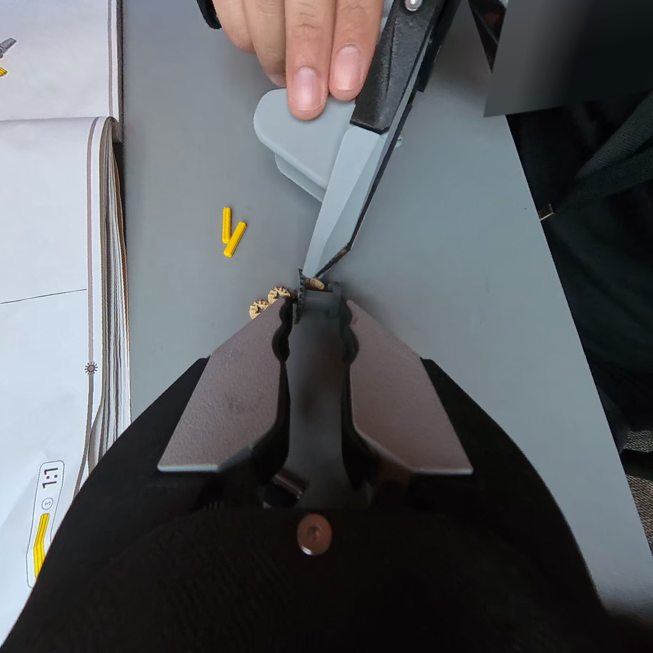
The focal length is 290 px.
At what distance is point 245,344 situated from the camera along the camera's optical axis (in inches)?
3.93

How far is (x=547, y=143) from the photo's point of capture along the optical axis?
23.3cm

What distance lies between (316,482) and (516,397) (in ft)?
0.381

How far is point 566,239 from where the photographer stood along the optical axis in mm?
233

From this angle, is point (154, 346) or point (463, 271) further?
point (463, 271)

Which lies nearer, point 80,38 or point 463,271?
point 463,271

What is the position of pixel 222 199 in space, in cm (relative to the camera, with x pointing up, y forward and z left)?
(7.9, 18.2, 6.6)

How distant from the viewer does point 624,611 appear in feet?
0.451

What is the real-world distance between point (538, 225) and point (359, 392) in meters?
0.191

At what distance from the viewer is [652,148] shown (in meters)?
0.172

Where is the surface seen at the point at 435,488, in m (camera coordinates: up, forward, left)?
(-0.033, 0.061, -0.022)

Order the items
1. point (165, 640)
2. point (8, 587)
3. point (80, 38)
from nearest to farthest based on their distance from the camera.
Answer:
point (165, 640) < point (8, 587) < point (80, 38)

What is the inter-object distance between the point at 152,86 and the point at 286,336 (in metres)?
0.221

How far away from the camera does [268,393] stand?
81mm

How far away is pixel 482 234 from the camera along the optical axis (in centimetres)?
19.2

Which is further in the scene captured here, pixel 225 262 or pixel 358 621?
pixel 225 262

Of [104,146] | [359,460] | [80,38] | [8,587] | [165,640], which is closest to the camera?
[165,640]

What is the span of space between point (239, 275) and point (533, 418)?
179mm

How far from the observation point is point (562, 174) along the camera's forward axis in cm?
22.5

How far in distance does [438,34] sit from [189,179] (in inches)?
5.84

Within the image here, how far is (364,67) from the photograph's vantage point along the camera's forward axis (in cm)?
11.2

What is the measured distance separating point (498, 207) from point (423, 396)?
175mm

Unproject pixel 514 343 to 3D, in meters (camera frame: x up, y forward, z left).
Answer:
(-0.010, 0.172, -0.107)
